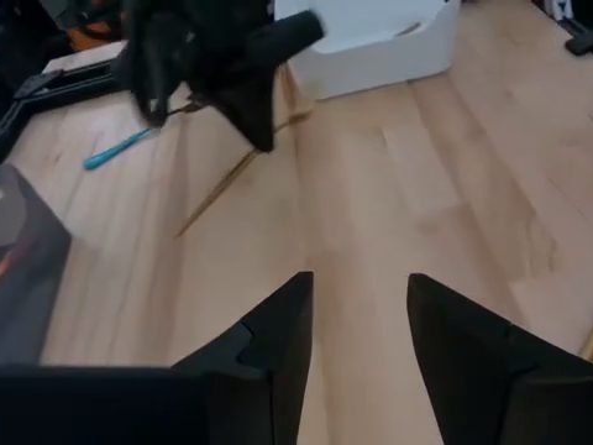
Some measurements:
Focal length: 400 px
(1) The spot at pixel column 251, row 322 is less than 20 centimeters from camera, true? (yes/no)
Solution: yes
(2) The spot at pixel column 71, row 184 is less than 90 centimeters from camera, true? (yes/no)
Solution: yes
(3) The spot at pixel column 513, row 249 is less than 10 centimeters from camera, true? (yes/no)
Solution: no
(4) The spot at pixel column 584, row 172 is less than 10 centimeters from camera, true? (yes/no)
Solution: no
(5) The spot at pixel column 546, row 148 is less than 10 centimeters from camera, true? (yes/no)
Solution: no
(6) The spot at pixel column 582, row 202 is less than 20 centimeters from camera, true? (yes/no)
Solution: no
